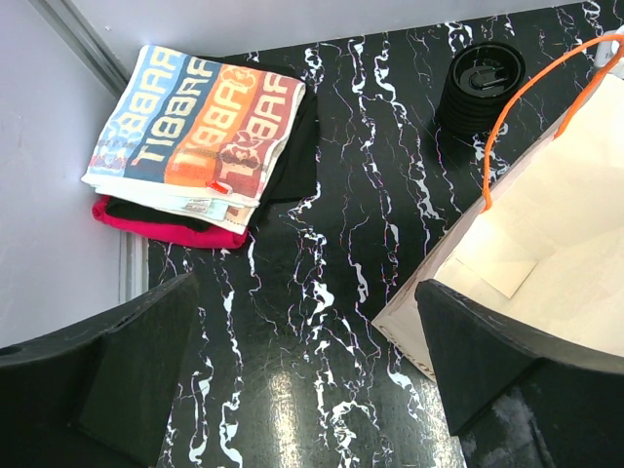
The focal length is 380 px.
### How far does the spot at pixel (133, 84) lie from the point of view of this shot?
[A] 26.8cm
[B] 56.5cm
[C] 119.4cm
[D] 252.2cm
[B]

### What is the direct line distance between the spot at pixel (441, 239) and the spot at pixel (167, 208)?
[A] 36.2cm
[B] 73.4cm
[A]

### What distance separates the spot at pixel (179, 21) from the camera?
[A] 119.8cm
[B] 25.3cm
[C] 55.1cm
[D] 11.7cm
[C]

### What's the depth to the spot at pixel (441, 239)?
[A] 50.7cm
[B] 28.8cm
[A]

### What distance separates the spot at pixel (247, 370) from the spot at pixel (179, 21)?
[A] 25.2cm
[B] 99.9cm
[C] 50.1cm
[C]

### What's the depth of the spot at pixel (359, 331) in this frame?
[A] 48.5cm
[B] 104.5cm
[A]

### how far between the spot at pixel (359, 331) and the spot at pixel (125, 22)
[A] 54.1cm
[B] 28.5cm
[A]

